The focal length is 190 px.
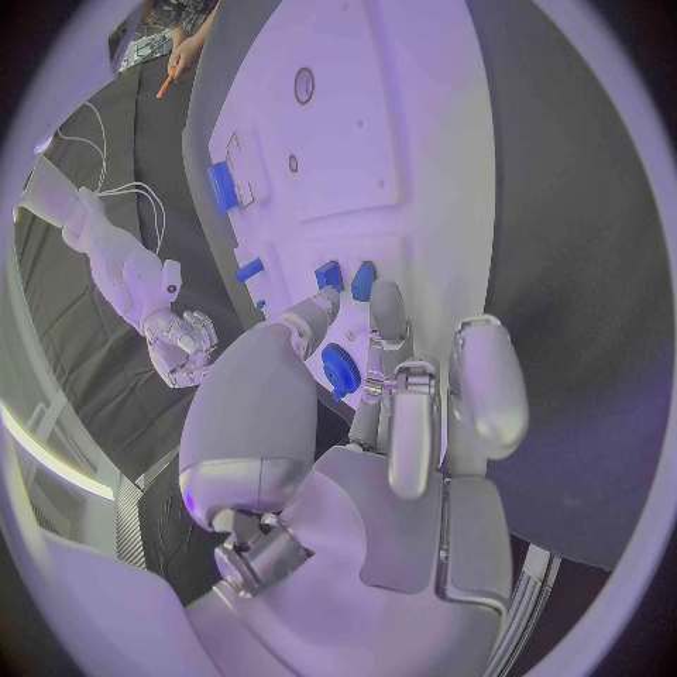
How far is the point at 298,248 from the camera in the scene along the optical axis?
0.19 meters

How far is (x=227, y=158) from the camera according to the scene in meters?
0.20

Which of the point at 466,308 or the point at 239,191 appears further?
the point at 239,191

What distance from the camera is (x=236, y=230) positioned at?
0.974 feet

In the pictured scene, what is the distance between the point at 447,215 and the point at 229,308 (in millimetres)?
1290

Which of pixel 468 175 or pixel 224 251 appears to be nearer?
pixel 468 175

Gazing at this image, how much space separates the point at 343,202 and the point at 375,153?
0.123 ft

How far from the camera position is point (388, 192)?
97 mm

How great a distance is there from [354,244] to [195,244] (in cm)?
116.9

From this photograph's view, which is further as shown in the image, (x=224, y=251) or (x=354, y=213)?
(x=224, y=251)

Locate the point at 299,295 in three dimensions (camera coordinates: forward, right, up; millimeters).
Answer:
(233, -52, 45)

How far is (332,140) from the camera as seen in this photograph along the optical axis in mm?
100

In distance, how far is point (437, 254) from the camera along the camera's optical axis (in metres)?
0.10

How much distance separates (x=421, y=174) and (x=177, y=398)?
1390mm

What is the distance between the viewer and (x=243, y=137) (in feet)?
0.46

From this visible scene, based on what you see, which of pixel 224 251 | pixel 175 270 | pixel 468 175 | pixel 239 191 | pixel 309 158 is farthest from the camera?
pixel 224 251

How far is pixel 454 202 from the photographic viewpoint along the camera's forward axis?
8.0cm

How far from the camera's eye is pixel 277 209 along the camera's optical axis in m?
0.18

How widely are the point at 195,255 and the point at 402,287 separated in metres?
1.21

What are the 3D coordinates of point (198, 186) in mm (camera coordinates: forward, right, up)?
(406, -424, 364)

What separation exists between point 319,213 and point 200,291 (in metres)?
1.17

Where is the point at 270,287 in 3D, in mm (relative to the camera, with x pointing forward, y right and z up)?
(271, -106, 64)

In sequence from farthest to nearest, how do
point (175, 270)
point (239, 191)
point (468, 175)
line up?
point (175, 270) > point (239, 191) > point (468, 175)
